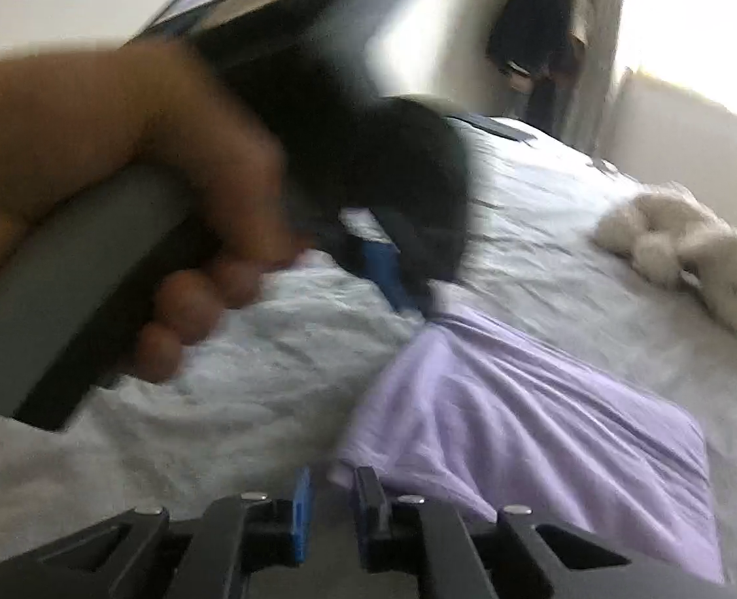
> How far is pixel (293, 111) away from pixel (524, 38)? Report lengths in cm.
244.4
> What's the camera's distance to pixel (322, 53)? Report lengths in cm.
10.0
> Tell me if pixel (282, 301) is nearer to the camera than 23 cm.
no
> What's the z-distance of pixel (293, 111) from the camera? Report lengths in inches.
4.3
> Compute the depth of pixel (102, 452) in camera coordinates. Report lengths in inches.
6.8
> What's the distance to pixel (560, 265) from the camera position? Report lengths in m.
0.461
